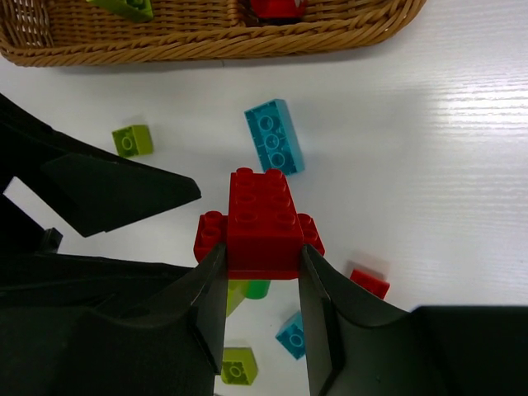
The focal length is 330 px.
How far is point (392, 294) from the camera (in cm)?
28.5
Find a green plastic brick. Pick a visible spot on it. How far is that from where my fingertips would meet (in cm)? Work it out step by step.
Where the fingertips would meet: pixel (263, 249), depth: about 14.9 cm
Green plastic brick: pixel (133, 140), depth: about 33.7 cm
Ahead = object depth - fingertip depth = 33.7 - 14.9 = 18.8 cm
Right of the fingertips: about -14.0 cm
Down from the fingertips: about -8.6 cm
Total distance = sqrt(ahead^2 + right^2 + down^2) = sqrt(18.8^2 + (-14.0)^2 + (-8.6)^2) = 25.0 cm
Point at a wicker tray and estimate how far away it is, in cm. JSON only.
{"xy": [43, 32], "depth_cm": 34.5}
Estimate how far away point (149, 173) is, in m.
0.173
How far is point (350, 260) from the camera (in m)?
0.293
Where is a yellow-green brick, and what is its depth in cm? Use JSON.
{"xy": [237, 288], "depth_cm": 29.2}
